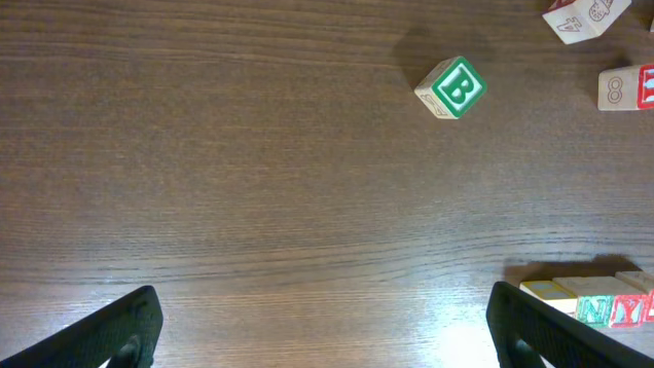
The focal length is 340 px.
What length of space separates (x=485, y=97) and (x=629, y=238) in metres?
0.193

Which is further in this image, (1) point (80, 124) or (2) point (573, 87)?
(2) point (573, 87)

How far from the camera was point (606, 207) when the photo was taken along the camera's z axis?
28.7 cm

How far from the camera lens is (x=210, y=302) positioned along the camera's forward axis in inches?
10.49

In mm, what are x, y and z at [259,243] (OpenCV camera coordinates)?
(-53, 46, 261)

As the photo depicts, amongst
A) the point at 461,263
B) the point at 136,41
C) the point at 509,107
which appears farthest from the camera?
the point at 461,263

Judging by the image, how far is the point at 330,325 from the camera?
282 millimetres

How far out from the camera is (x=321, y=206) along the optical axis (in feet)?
0.852

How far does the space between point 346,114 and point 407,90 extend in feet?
0.163

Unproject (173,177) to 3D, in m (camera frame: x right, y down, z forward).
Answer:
(-0.113, -0.005, 0.244)

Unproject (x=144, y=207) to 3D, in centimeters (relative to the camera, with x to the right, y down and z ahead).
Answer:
(-13.5, 1.7, 24.6)

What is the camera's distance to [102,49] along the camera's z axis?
0.730 ft

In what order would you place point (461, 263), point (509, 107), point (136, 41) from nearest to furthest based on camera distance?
point (136, 41), point (509, 107), point (461, 263)

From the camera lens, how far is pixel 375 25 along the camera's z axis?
0.779ft

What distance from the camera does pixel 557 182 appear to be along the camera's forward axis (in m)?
0.277

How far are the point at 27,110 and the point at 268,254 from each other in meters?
0.194

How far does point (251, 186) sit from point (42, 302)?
0.184 meters

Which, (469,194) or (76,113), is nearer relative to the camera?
(76,113)

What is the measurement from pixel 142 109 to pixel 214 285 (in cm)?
14.2

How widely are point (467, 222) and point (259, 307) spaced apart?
0.185m

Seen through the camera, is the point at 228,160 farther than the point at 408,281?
No

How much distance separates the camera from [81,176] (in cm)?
23.7

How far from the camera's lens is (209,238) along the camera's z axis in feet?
0.839
